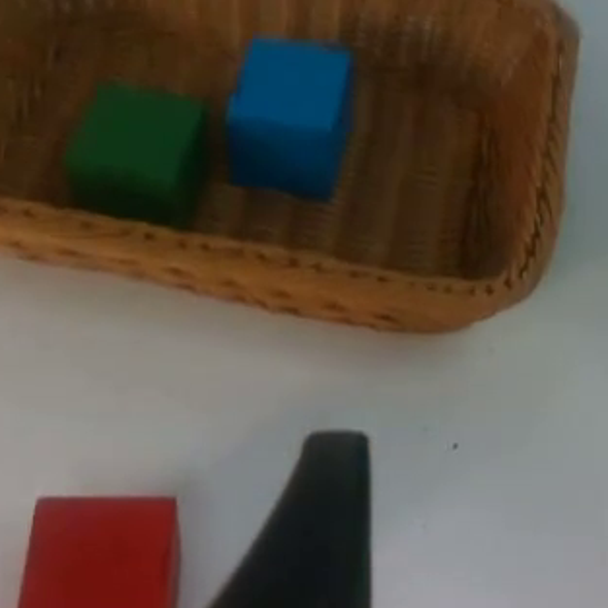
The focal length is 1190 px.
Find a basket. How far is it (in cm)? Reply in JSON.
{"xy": [434, 236], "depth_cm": 55.7}
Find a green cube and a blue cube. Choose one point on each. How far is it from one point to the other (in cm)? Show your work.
Green cube: pixel (136, 154), depth ≈ 51.1 cm
Blue cube: pixel (288, 119), depth ≈ 52.6 cm
Difference in the image plane ≈ 6.6 cm
Depth difference = 52.6 - 51.1 = 1.5 cm
Straight-line distance = √(difference in the image plane² + depth difference²) = √(6.6² + 1.5²) = 6.8 cm
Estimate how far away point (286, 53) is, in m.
0.552
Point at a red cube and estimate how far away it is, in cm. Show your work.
Pixel: (101, 552)
Opposite edges: (26, 563), (177, 563)
Size in the image = 177 - 26 = 151 px
Real size ≈ 5.1 cm
Distance from the camera = focal length × real size / size in the image = 1190 × 5.1 / 151 = 40.2 cm
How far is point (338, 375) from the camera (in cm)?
52.0
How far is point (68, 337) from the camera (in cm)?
52.5
